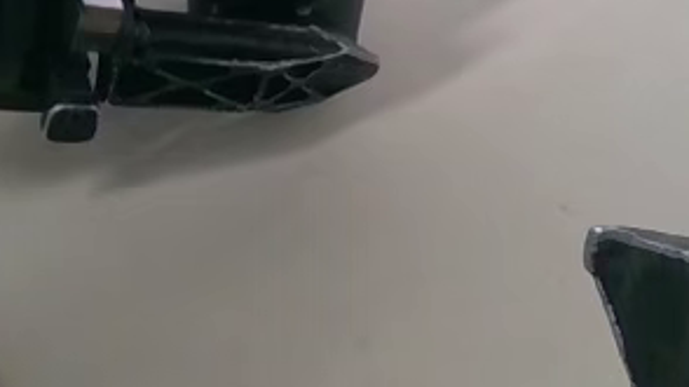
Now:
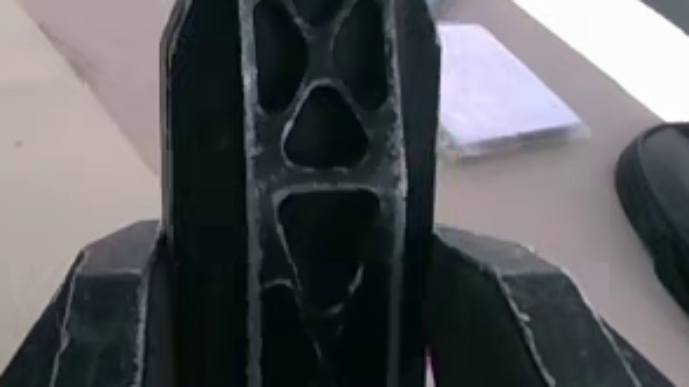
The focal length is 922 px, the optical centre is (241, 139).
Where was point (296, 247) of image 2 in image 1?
moved
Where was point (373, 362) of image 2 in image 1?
moved
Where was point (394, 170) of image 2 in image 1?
moved
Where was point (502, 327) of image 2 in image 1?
on the gripper
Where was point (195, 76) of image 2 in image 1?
moved
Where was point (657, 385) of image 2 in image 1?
on the gripper
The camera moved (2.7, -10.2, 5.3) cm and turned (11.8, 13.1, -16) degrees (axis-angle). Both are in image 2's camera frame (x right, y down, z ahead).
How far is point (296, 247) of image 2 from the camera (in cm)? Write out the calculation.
In image 1: it moved, so can't triangulate
Depth: about 8.7 cm
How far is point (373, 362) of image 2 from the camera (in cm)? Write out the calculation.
In image 1: it moved, so can't triangulate
Depth: about 9.0 cm
